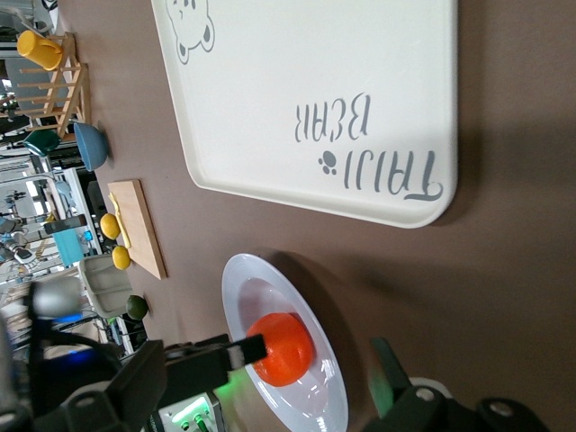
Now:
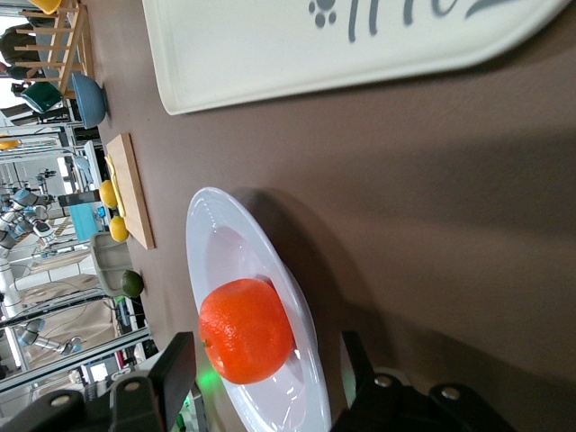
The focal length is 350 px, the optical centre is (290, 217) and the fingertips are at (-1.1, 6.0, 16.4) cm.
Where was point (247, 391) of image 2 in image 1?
[278, 391]
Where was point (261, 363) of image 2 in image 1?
[291, 370]
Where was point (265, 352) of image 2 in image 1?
[294, 363]
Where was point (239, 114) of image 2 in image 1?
[265, 204]
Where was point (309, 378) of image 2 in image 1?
[330, 379]
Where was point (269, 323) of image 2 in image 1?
[297, 344]
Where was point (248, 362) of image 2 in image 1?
[282, 370]
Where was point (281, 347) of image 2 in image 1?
[305, 360]
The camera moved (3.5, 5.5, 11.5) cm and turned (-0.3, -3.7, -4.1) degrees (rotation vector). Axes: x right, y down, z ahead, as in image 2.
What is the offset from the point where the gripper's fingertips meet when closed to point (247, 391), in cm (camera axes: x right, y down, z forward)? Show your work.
In image 1: (278, 391)
Lens distortion: small
Without the rotation = (278, 391) rotated by (0.3, 3.7, 4.1) degrees = (288, 388)
Disparity in x = 288 - 247 = 41 px
Pixels from centre = 288 - 290 = -2 px
Depth = (focal length * move right - pixels from centre * move ahead) / disparity = (350 * 3.5 - (-2) * 11.5) / 41 = (1225 - (-23)) / 41 = 1248 / 41 = 30.4 cm
Right of the camera = (x - centre x) * depth / focal length = (247 - 290) * 30.4 / 350 = -3.7 cm
Down from the camera = (y - centre y) * depth / focal length = (391 - 217) * 30.4 / 350 = 15.1 cm
From the fingertips = (right, down, depth) - fingertips = (-3.7, 15.1, 30.4) - (-1.1, 6.0, 16.4) = (-2.6, 9.1, 14.0) cm
Between the fingers? no
